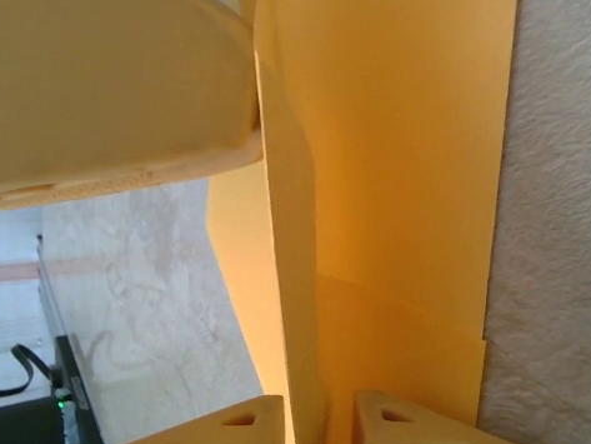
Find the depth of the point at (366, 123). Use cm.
9.7
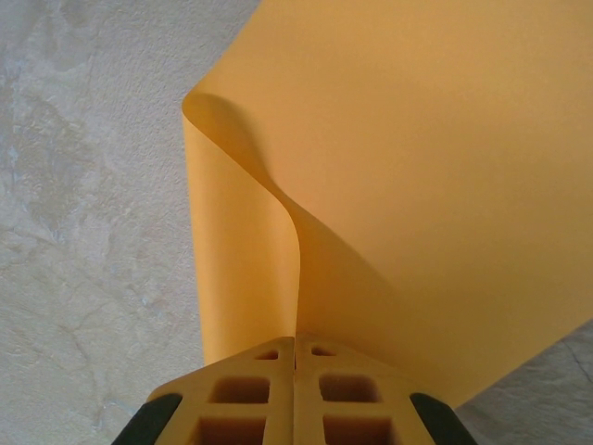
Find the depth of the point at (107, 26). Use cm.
11.3
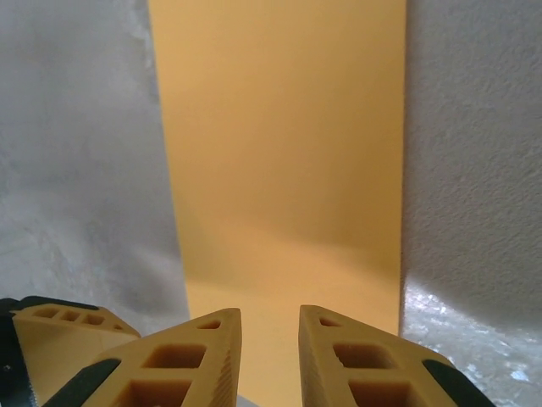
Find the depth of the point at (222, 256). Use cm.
15.3
